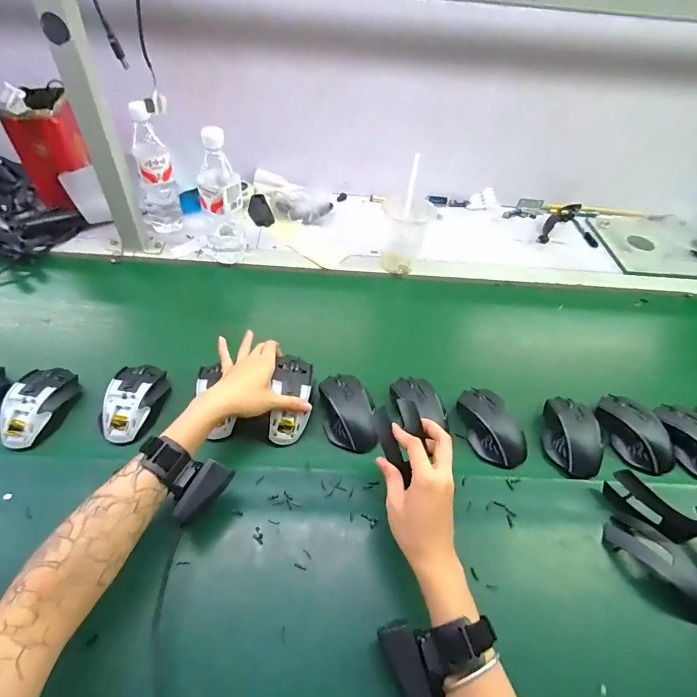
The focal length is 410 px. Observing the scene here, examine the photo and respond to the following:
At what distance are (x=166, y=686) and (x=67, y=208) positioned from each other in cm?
77.0

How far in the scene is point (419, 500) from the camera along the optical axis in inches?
15.91

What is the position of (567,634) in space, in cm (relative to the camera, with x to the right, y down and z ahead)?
(22.9, 30.0, 44.2)

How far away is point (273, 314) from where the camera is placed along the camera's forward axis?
916 mm

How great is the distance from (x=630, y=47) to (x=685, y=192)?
49.0 cm

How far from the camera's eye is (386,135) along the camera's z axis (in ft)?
2.989

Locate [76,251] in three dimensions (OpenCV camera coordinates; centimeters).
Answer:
(-52.5, -18.7, 77.2)

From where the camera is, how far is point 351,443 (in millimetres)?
543

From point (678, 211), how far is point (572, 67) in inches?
19.14

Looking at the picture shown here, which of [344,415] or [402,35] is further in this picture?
[402,35]

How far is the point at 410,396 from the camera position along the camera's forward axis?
0.567 meters

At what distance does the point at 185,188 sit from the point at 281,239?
0.235 metres

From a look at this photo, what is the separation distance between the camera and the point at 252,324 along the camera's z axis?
0.903 metres

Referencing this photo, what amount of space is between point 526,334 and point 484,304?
103mm

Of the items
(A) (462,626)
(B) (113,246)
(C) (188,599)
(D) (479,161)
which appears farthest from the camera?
(D) (479,161)

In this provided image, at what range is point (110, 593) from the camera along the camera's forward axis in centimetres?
40.8

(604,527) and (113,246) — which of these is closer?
(604,527)

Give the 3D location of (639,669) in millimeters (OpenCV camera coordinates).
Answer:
(292, 324, 428)

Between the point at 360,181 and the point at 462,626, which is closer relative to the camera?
the point at 462,626

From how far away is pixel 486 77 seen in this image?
0.818 m

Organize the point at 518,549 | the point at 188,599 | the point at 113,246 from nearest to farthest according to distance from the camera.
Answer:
the point at 188,599, the point at 518,549, the point at 113,246

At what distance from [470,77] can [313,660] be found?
0.972 metres

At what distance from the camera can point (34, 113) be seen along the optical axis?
2.235 feet
